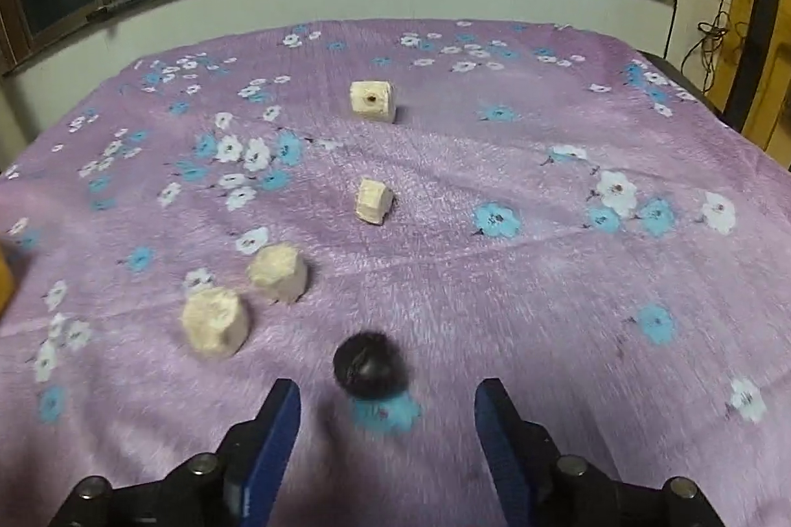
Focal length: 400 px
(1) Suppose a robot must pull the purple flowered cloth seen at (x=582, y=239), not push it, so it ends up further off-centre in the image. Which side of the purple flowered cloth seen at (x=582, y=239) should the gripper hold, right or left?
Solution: Right
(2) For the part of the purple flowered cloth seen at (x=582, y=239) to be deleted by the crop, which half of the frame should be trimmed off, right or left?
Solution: Right
